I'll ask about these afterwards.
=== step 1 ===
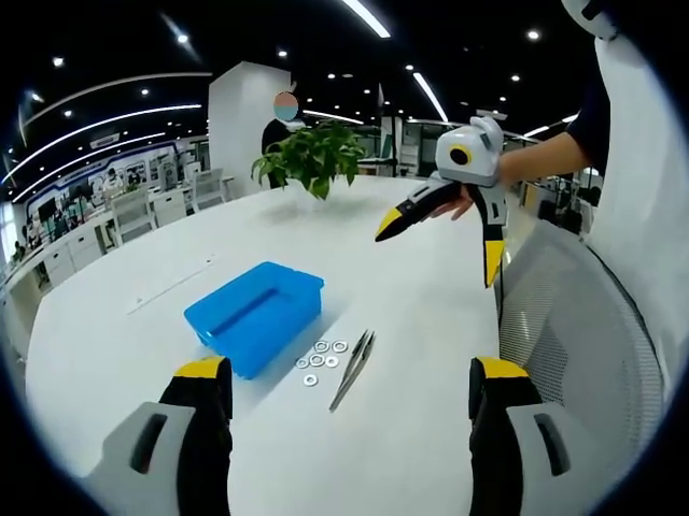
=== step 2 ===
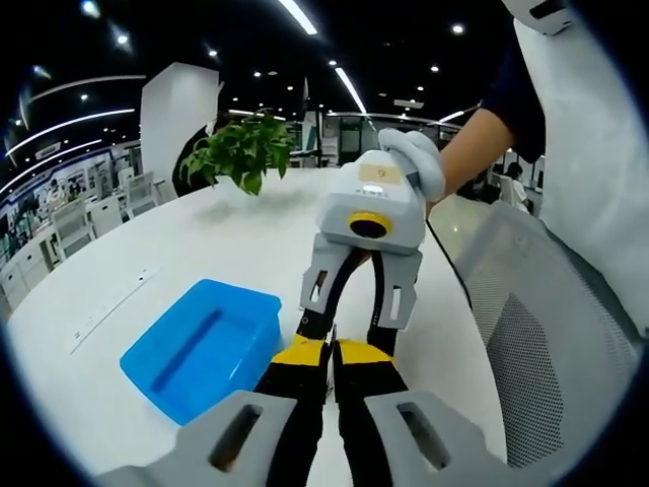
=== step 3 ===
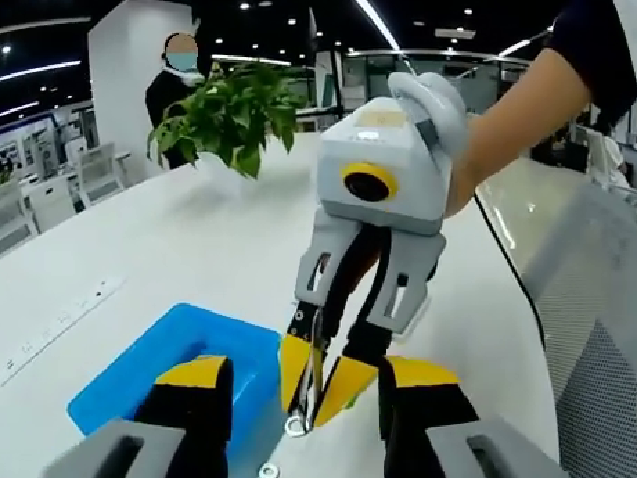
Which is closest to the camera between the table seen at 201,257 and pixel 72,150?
In the comparison between the table seen at 201,257 and pixel 72,150, the closer to the camera is the table seen at 201,257.
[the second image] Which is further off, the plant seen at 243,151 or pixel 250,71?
Between the plant seen at 243,151 and pixel 250,71, the object deeper in the scene is pixel 250,71.
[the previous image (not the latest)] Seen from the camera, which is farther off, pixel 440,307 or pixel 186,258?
Measured from the camera, the farther of pixel 440,307 and pixel 186,258 is pixel 186,258.
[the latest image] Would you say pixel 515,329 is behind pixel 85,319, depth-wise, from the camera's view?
No
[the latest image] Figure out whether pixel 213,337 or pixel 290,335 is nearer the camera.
Weighing pixel 290,335 against pixel 213,337 for camera distance, the nearer is pixel 290,335.
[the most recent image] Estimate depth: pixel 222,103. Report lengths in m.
Seen from the camera, pixel 222,103 lies at a depth of 0.593 metres.
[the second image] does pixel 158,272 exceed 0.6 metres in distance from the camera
No
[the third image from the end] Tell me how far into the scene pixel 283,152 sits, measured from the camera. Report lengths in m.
The depth of pixel 283,152 is 0.694 metres.
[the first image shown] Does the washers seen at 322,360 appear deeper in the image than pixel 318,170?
No
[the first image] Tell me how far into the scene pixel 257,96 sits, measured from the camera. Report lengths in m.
From the look of it, pixel 257,96 is 2.507 metres from the camera.
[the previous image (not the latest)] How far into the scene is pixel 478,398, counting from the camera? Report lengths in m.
The depth of pixel 478,398 is 0.139 metres.
